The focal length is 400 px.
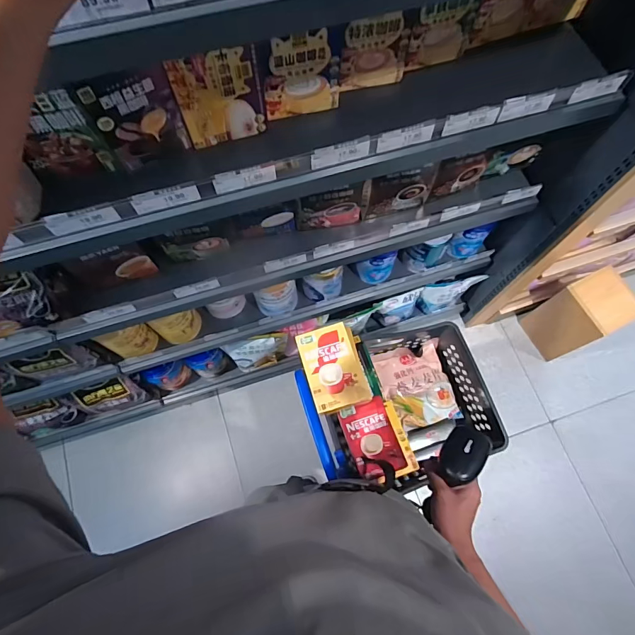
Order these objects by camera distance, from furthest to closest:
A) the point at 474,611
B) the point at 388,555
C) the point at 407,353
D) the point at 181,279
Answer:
the point at 407,353
the point at 181,279
the point at 388,555
the point at 474,611

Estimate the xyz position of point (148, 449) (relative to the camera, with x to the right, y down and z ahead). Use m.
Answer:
(-0.639, 0.505, 1.490)

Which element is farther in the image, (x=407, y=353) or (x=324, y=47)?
(x=407, y=353)

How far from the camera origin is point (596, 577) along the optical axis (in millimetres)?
1284

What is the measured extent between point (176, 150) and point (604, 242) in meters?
1.282

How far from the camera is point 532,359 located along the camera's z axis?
156.9 centimetres

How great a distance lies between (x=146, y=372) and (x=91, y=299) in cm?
47.8

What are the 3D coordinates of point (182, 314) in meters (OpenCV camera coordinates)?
(-0.362, -0.004, 1.073)

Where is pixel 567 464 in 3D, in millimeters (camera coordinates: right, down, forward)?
(915, 541, 1419)

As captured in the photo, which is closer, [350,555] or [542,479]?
[350,555]

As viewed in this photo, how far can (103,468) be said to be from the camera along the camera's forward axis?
4.720ft

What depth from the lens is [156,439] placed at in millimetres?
1505

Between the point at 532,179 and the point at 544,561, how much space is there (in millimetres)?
1301

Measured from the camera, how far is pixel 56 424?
1.299 m

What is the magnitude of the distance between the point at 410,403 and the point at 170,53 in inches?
38.01

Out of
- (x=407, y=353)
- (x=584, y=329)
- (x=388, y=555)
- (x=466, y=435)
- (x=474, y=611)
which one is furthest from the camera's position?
(x=584, y=329)

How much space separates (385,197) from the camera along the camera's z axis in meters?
0.931

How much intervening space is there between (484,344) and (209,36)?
4.756 ft

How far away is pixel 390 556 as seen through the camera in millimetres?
375

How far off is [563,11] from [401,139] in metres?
0.428

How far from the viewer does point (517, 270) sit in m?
1.219

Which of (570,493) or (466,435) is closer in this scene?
(466,435)

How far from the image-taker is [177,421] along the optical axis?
59.96 inches
